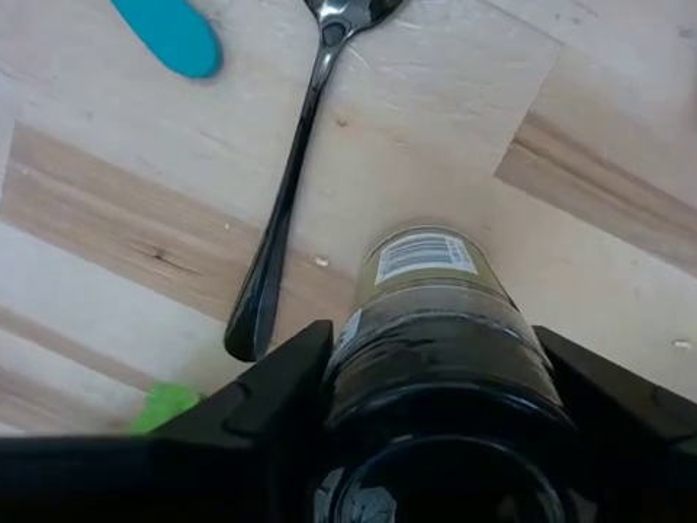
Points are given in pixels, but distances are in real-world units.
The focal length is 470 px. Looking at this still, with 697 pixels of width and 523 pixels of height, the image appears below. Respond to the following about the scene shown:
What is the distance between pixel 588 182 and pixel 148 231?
150mm

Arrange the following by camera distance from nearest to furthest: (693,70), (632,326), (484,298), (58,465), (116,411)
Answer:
(58,465) → (484,298) → (693,70) → (632,326) → (116,411)

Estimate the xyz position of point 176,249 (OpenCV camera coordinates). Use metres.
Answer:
(-0.061, -0.004, 0.173)

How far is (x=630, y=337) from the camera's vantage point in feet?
0.518

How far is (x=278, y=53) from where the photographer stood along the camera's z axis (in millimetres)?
148

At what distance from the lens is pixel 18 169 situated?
0.172 metres

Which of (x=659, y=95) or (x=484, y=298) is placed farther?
(x=659, y=95)

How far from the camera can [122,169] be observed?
0.548 ft

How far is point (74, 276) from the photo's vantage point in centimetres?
18.2

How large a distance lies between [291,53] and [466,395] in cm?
12.4

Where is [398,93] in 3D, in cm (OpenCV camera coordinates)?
(1.6, -5.2, 14.6)

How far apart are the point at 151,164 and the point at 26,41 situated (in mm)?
52

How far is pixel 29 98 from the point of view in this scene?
0.164m

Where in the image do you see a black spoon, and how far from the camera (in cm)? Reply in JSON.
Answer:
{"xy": [291, 173], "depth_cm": 15.7}

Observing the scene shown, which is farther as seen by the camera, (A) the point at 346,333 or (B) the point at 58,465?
(A) the point at 346,333

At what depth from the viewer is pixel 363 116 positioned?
0.491ft

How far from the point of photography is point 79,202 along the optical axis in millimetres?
173

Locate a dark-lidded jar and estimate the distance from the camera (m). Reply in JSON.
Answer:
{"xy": [433, 327], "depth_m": 0.074}

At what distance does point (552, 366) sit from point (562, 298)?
8.7cm
